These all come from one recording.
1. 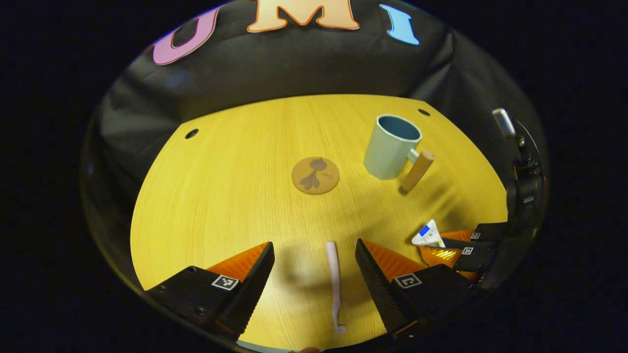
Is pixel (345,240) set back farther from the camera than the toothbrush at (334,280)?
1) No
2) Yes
2) Yes
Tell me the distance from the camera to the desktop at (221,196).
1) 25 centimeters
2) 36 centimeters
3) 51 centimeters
1) 25 centimeters
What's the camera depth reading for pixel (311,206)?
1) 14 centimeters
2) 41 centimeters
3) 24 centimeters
3) 24 centimeters
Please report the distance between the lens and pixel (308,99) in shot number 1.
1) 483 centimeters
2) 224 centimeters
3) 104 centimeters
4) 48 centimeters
4) 48 centimeters
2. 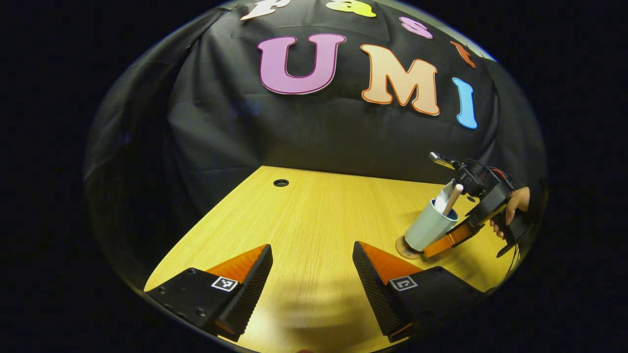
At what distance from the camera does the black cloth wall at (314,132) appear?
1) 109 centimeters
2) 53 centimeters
2) 53 centimeters
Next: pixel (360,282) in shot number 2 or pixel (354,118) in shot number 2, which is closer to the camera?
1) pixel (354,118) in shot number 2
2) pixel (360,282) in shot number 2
2) pixel (360,282) in shot number 2
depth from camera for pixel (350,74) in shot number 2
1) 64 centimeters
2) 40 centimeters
2) 40 centimeters
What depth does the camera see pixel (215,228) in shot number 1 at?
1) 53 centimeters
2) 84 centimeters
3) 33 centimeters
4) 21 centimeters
4) 21 centimeters
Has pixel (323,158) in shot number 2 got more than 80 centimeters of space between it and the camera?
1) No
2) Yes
1) No
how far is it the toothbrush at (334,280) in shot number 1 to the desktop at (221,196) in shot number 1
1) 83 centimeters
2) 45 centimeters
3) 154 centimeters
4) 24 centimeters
4) 24 centimeters
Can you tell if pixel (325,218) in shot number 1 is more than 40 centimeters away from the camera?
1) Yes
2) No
2) No
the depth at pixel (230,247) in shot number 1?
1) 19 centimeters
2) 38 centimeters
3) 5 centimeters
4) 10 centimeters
1) 19 centimeters
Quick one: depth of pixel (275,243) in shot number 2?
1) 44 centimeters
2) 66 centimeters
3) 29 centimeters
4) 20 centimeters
3) 29 centimeters
